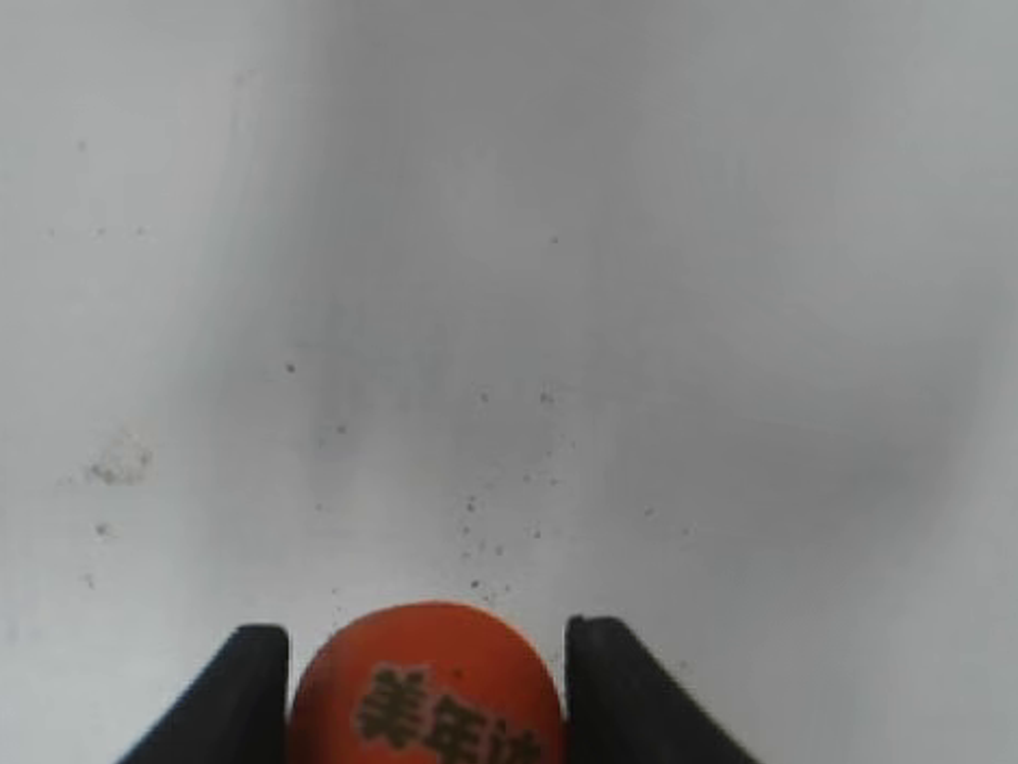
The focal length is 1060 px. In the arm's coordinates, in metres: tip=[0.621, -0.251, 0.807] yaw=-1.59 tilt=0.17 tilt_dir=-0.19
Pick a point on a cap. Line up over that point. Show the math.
Cap: at (426, 741)
Going straight down, the gripper lands at: (433, 710)
Gap right in the image ≈ -0.002 m
Gap up in the image ≈ 0.006 m (as if seen from straight overhead; perspective puts the point's pixel below the landing spot)
Image right, in the arm's axes = (cos(yaw), sin(yaw)) = (cos(-1.59), sin(-1.59)) = (-0.019, -1.000)
Image up, in the arm's axes = (-sin(yaw), cos(yaw)) = (1.000, -0.019)
Move = gap right · image right + gap up · image up = -0.002 · (-0.019, -1.000) + 0.006 · (1.000, -0.019) = (0.006, 0.002) m
New position = tip + move = (0.621, -0.251) + (0.006, 0.002) = (0.627, -0.249) m
Length of the move = √(0.006² + 0.002²) = 0.006 m
Lined up before moving (within 0.02 m)? 0.006 < 0.02, so yes
